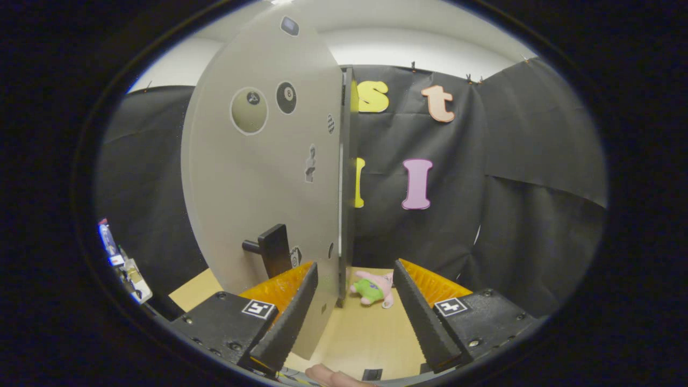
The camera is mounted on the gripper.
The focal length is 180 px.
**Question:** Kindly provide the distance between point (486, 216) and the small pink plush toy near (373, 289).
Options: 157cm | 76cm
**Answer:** 76cm

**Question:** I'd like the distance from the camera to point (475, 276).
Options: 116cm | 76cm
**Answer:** 76cm

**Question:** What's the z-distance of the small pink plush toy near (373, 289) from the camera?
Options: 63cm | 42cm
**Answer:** 63cm

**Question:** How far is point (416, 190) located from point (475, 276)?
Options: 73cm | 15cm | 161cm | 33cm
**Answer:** 73cm

